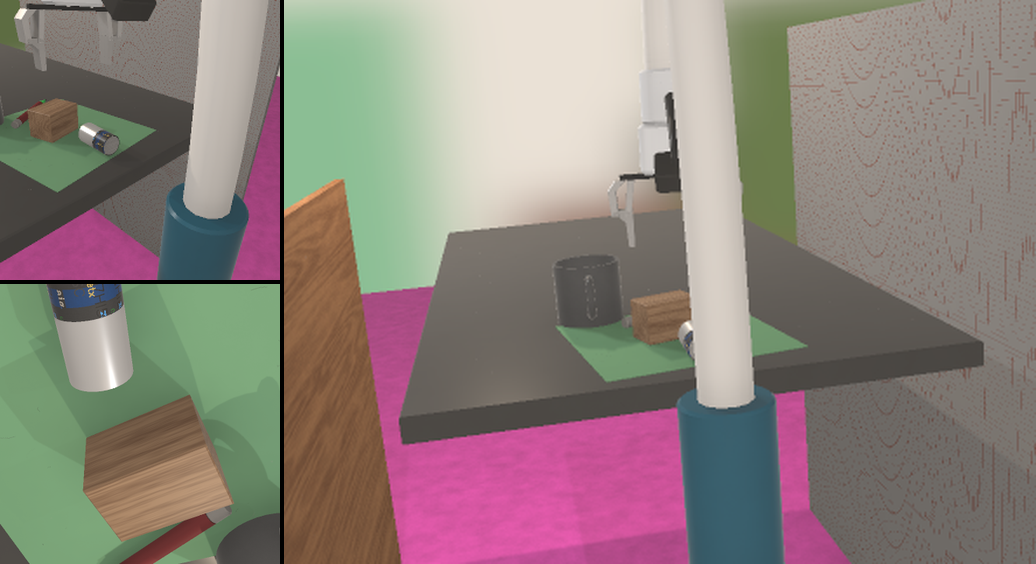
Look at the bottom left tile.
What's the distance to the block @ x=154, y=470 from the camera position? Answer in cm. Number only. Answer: 20.7
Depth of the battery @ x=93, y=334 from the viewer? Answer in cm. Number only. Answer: 17.9
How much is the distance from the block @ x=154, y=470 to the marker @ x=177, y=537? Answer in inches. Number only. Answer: 4.1
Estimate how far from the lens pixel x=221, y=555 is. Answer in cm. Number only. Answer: 31.4
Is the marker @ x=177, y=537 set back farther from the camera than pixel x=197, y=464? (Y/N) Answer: Y
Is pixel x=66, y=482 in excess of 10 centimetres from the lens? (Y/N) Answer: Y
